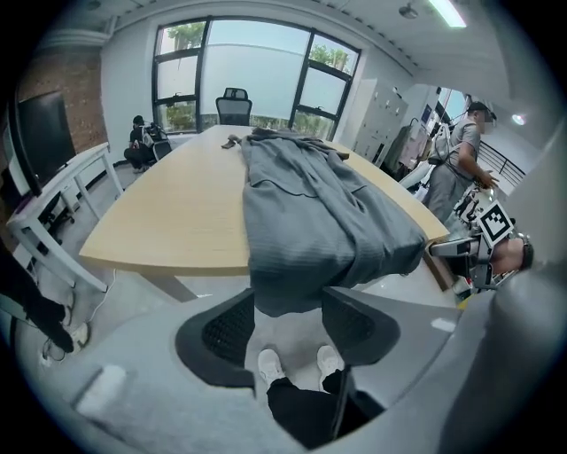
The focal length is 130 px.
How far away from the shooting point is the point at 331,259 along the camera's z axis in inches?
5.76

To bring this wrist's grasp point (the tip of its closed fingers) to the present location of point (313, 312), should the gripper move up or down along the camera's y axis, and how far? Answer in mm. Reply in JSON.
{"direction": "down", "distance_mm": 509}

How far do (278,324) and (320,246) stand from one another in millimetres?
762

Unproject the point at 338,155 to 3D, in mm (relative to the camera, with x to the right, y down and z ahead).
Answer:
(205, -261, 462)

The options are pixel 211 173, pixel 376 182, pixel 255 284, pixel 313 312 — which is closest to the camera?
pixel 255 284

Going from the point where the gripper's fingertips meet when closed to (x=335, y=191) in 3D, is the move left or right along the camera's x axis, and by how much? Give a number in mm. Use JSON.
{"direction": "right", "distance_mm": 90}

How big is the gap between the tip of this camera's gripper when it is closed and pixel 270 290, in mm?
44

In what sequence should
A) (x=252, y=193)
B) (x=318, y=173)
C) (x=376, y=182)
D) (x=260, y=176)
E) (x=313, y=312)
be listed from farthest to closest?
(x=313, y=312) → (x=376, y=182) → (x=318, y=173) → (x=260, y=176) → (x=252, y=193)

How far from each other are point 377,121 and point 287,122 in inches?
61.76

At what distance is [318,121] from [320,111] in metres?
0.208

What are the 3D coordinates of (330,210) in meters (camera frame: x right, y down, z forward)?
(0.072, -0.021, 0.210)

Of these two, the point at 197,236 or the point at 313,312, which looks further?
the point at 313,312

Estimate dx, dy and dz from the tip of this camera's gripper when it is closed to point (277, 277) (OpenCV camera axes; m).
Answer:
(-0.016, 0.001, 0.020)

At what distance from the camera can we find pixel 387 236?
19.4 centimetres

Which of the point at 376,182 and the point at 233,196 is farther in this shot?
the point at 376,182

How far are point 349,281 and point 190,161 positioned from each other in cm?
42.7

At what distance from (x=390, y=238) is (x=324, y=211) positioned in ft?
0.407

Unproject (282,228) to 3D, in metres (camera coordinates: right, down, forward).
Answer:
(-0.004, 0.006, 0.153)

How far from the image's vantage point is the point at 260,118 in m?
2.027

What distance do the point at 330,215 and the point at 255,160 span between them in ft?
0.675

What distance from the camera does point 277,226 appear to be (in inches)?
6.01

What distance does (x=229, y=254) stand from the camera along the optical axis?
136 millimetres

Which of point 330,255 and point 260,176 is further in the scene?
point 260,176

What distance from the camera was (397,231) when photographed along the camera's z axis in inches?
8.19

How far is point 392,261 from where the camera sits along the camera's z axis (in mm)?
196

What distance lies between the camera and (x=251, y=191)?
18.8 centimetres

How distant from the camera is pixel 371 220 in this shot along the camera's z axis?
0.213 m
